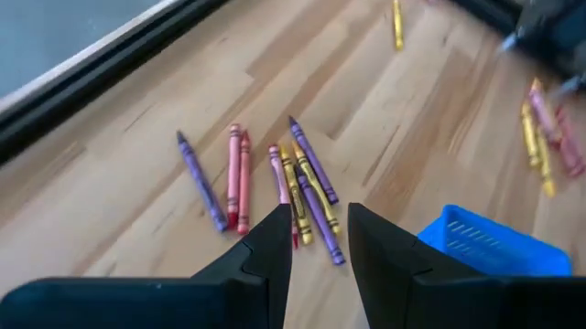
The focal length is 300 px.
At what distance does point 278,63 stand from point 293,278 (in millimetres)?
209

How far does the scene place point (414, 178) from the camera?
0.29 metres

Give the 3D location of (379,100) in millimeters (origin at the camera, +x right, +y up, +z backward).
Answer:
(92, 72, -324)

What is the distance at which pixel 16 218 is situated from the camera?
19.7 cm

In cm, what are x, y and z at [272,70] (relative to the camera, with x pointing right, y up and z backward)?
(-2.3, 9.8, -30.1)

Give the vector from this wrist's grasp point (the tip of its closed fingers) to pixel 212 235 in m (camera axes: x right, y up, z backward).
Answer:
(-0.073, -0.033, -0.116)

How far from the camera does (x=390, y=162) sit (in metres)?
0.29

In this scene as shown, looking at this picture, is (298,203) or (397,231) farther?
(298,203)

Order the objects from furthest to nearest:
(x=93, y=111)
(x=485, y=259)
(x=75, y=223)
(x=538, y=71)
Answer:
1. (x=538, y=71)
2. (x=485, y=259)
3. (x=93, y=111)
4. (x=75, y=223)

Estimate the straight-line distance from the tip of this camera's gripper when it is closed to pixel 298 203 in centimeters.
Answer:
13.7

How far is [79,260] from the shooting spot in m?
0.20

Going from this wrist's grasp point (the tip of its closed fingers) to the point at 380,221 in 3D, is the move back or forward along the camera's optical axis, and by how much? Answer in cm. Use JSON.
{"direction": "back", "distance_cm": 2.1}

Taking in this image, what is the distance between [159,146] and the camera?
24.2 cm

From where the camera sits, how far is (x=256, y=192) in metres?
0.25

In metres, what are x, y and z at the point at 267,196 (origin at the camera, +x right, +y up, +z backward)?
(-0.023, -0.025, -0.249)

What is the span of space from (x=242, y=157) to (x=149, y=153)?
0.07m

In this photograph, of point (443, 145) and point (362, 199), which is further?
point (443, 145)

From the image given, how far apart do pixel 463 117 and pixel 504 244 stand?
6.53 inches

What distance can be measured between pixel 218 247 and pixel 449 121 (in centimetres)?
28.5

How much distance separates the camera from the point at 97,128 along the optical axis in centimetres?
23.4

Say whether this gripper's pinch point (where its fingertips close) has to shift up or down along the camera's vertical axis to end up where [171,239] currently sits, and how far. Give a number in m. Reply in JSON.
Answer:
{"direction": "down", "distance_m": 0.035}

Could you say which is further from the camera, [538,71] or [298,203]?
[538,71]

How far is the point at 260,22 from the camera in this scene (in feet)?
1.06

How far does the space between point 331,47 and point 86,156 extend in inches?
10.35

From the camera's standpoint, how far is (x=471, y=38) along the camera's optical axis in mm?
413

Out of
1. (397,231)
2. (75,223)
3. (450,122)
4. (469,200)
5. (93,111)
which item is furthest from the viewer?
(450,122)

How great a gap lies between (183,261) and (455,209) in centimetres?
20.5
